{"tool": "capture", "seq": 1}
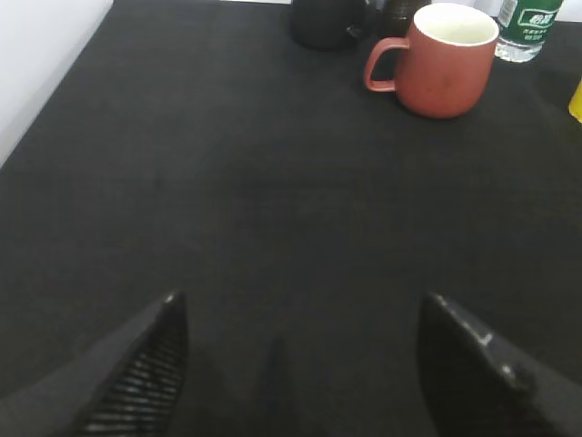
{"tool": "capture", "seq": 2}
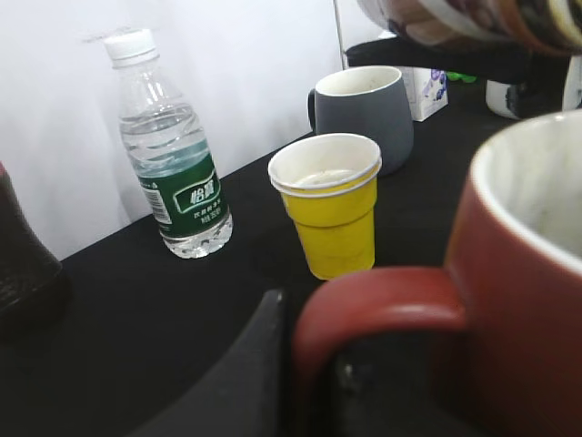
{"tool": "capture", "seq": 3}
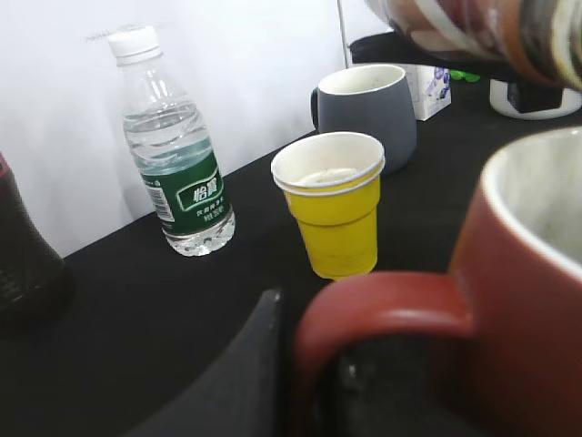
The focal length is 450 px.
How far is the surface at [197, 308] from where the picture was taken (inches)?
12.3

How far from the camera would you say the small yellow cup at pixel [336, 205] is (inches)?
10.6

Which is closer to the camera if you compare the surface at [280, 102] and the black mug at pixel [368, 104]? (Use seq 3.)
black mug at pixel [368, 104]

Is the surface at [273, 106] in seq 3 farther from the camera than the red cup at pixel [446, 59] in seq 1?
yes

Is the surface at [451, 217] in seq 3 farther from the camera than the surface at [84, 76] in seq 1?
no

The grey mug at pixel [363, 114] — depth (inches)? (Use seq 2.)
15.6

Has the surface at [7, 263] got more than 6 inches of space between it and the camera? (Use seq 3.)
yes

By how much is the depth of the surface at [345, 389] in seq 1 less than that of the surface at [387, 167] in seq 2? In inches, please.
5.6

